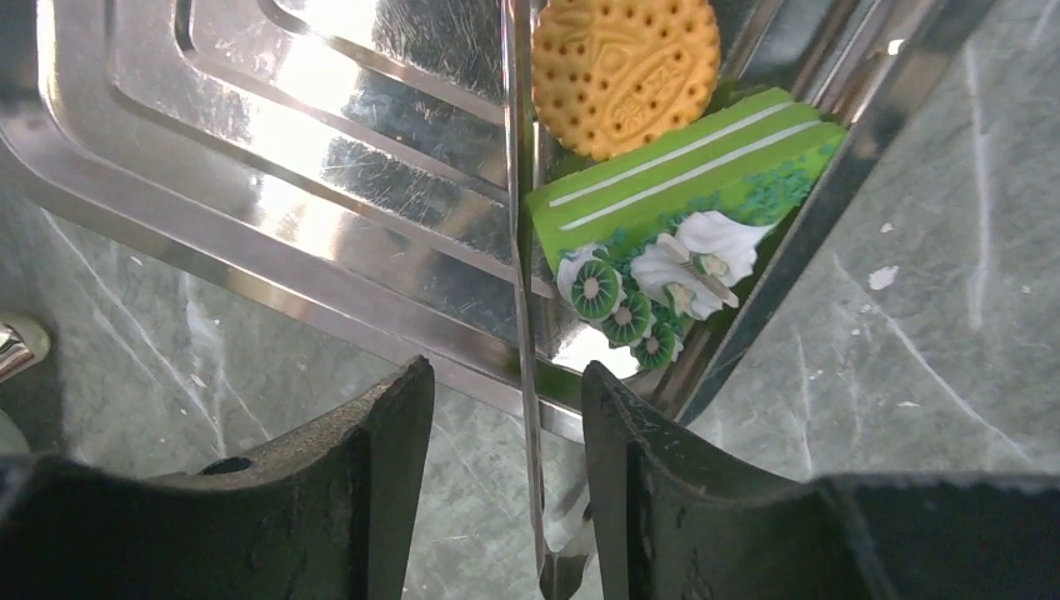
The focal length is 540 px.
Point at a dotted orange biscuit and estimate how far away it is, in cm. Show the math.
Location: (628, 53)
Edges: (533, 80), (716, 80)
Size in pixels = 716 - 533 = 183 px
Real size: about 4.6 cm
Depth = focal length * real size / size in pixels = 540 * 4.6 / 183 = 13.6 cm
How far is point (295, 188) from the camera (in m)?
0.17
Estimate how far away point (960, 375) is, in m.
0.17
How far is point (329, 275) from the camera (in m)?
0.18
